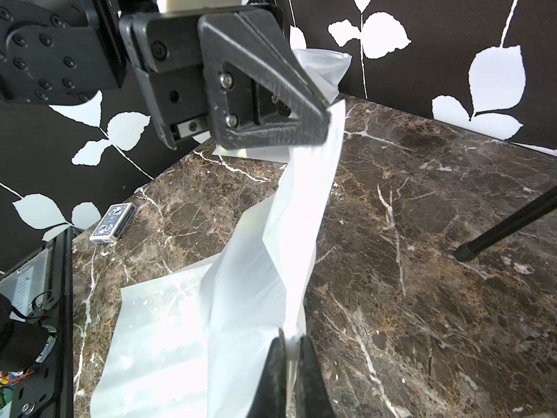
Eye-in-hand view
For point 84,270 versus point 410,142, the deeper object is point 84,270.
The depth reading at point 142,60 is 5 inches.
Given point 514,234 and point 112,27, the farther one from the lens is point 514,234.
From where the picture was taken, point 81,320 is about 16 inches away.
